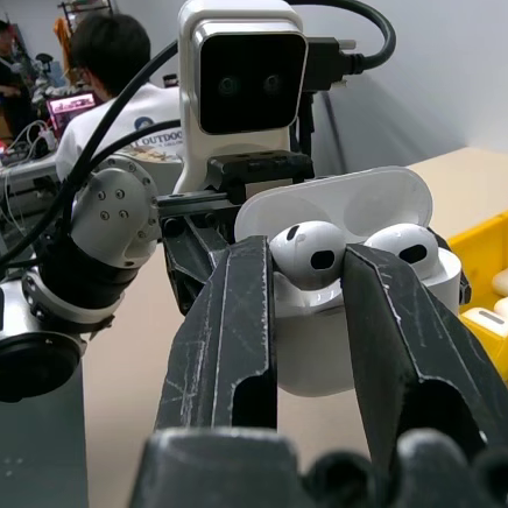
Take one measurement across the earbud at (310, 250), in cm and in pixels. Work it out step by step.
Actual size ≈ 1.5 cm
Opposite edges: (299, 224), (326, 287)
Size in the image = sqrt((326 - 299)^2 + (287 - 224)^2) = 69 px
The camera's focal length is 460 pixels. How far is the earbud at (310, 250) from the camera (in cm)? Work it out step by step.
Distance from the camera = focal length * actual size / size in the image = 460 * 1.5 / 69 = 10.0 cm
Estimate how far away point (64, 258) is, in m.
0.28
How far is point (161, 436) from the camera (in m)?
0.05
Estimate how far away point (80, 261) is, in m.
0.28
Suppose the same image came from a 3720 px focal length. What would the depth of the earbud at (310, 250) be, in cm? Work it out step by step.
Distance from the camera = focal length * actual size / size in the image = 3720 * 1.5 / 69 = 80.9 cm
